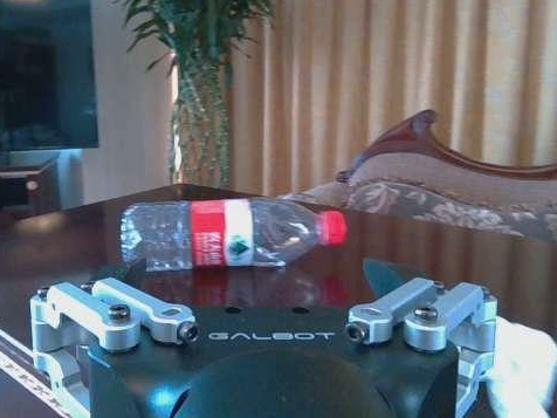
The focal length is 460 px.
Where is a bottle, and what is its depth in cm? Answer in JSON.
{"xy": [180, 234], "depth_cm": 41.0}
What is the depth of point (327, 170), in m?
2.554
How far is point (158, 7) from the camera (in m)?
2.110
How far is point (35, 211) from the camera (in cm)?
222.6
